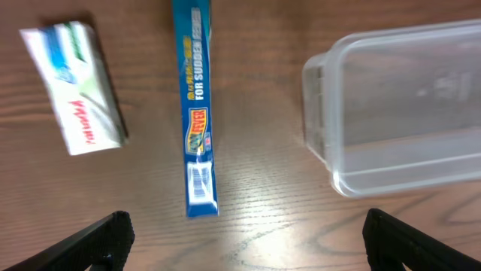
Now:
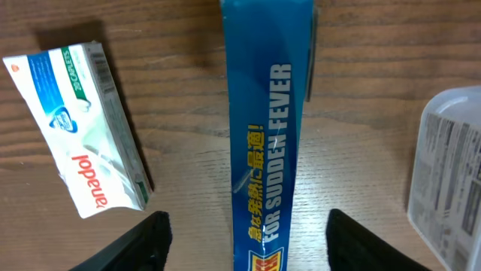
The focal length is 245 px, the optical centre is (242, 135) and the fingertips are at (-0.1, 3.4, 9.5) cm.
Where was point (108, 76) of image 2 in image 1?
[97, 48]
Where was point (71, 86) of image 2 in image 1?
[71, 49]
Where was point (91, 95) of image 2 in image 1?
[86, 56]
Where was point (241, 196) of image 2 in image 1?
[182, 76]
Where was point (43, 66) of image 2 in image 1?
[50, 36]
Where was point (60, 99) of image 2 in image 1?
[62, 59]
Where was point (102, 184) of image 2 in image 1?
[91, 123]
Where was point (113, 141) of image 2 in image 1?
[100, 90]
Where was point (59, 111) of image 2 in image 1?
[62, 67]
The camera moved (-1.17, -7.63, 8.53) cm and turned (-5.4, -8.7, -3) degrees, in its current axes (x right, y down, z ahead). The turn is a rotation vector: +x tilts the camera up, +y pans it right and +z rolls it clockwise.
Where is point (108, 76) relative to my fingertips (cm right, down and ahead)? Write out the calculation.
Match in image 1: (97, 48)
Lens distortion: small
Corrected for the turn = (97, 48) rotated by (5.4, 8.7, 3) degrees = (144, 22)
Disparity in y = 22 − 76 = -54 px
Pixels from centre = 22 − 135 = -113 px
Depth = (focal length × move down − pixels from centre × move ahead) ÷ disparity = (245 × (-7.63) − (-113) × 8.53) ÷ (-54) = (-1869.35 − (-963.89)) ÷ (-54) = -905.46 ÷ (-54) = 16.8 cm
Right of the camera = (x − centre x) × depth ÷ focal length = (108 − 242) × 16.8 ÷ 245 = -9.2 cm
Down from the camera = (y − centre y) × depth ÷ focal length = (76 − 135) × 16.8 ÷ 245 = -4.0 cm
From the fingertips = (right, down, depth) − fingertips = (-9.2, -4.0, 16.8) − (-0.1, 3.4, 9.5) = (-9.1, -7.4, 7.3) cm
Would the fingertips close on that exact spot? no
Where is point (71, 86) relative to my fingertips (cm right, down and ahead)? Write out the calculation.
Match in image 1: (71, 49)
Lens distortion: small
Corrected for the turn = (71, 49) rotated by (5.4, 8.7, 3) degrees = (121, 23)
Disparity in y = 23 − 86 = -63 px
Pixels from centre = 23 − 135 = -112 px
Depth = (focal length × move down − pixels from centre × move ahead) ÷ disparity = (245 × (-7.63) − (-112) × 8.53) ÷ (-63) = (-1869.35 − (-955.36)) ÷ (-63) = -913.99 ÷ (-63) = 14.5 cm
Right of the camera ≈ -10.3 cm
Down from the camera ≈ -3.0 cm
From the fingertips = (right, down, depth) − fingertips = (-10.3, -3.0, 14.5) − (-0.1, 3.4, 9.5) = (-10.2, -6.4, 5.0) cm
Would the fingertips close on that exact spot? no
